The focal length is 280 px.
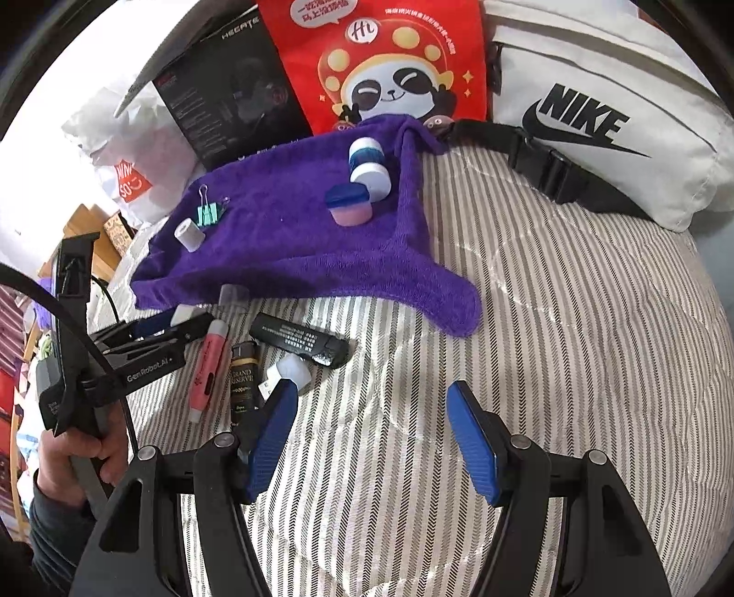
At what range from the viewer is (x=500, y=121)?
9.94 inches

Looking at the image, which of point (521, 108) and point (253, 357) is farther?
point (521, 108)

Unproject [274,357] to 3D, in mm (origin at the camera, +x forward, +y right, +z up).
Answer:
(196, -72, -33)

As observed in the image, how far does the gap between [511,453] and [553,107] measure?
0.994ft

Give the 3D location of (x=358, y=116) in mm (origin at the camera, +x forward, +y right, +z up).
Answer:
(280, -18, 235)

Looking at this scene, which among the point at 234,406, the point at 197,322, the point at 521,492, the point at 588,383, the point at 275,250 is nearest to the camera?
the point at 521,492

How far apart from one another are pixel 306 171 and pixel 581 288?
1.032 ft

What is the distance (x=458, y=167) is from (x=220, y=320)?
273 mm

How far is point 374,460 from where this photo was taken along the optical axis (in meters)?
0.145

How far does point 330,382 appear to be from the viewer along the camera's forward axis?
17.7 centimetres

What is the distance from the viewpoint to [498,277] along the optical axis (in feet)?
0.609

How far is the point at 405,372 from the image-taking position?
0.551ft

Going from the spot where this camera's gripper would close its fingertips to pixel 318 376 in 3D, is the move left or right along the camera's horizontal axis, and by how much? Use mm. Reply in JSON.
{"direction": "left", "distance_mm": 37}

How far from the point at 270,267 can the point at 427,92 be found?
0.859ft

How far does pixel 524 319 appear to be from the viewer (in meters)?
0.165

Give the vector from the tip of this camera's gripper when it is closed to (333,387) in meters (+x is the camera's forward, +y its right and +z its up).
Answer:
(0.046, -0.026, -0.011)

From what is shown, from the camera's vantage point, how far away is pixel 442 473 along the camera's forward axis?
13.3 centimetres

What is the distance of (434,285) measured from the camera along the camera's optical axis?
16.1 cm

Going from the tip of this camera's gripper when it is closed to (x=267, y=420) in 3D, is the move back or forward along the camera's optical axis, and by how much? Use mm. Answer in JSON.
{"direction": "back", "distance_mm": 46}

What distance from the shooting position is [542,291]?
0.171 m

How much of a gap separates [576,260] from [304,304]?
21.7 cm

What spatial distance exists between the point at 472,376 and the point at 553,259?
4.50 inches

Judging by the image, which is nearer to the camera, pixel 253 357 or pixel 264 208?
pixel 253 357

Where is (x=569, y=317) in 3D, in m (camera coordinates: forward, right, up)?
(0.157, 0.132, -0.004)

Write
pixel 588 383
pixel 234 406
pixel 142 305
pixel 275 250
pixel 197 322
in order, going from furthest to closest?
pixel 142 305 > pixel 275 250 > pixel 197 322 > pixel 234 406 > pixel 588 383

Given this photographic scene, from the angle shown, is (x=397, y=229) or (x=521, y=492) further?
(x=397, y=229)

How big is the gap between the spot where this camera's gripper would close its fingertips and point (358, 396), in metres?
0.042
